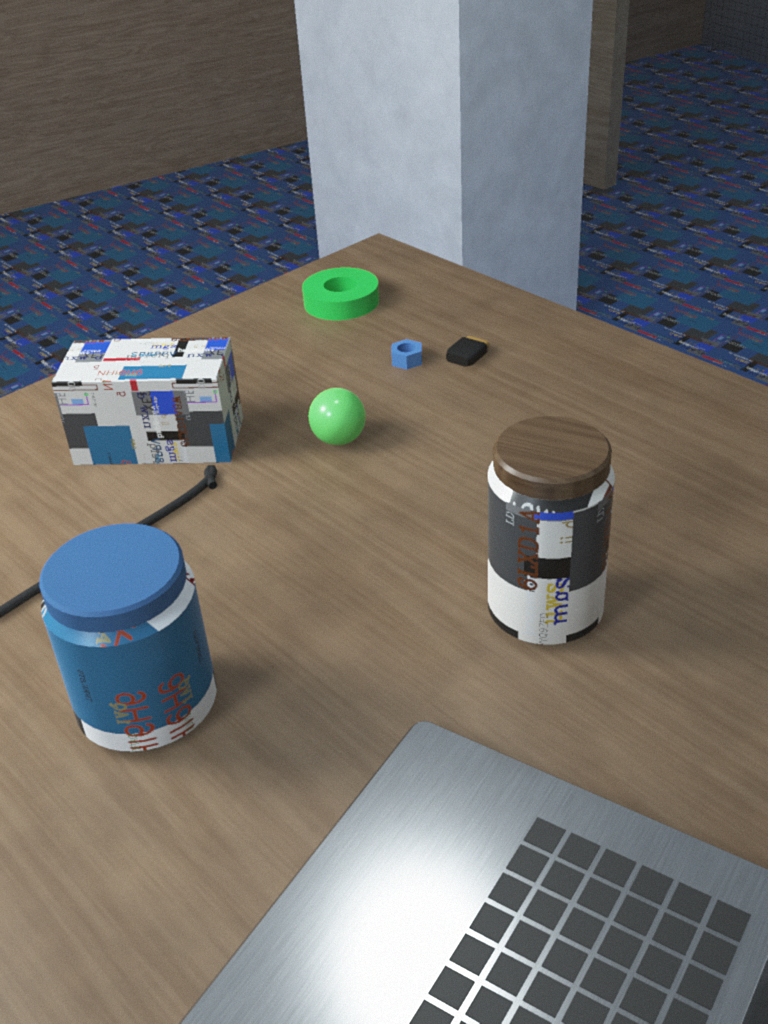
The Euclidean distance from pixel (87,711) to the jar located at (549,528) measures 0.278 metres.
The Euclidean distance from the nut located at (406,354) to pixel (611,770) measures 0.455 metres.
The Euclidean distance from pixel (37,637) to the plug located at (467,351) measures 0.438 metres.
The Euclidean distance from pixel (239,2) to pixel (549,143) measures 1.499 metres.
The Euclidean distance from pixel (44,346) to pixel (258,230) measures 0.723 metres.
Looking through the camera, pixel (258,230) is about 2.970 metres away.
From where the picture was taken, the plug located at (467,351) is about 0.963 metres away.
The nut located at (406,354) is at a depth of 0.960 metres.
